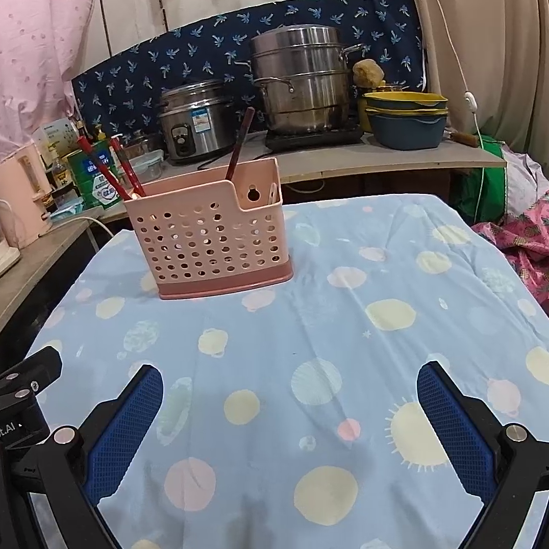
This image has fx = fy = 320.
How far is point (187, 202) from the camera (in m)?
0.33
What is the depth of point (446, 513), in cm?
15.7
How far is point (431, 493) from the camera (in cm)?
17.2
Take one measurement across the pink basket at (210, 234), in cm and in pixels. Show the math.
Actual size ~ 15.9 cm
Edges: (198, 171), (222, 293)
Size in the image = sqrt((222 - 198)**2 + (293 - 171)**2) = 124 px
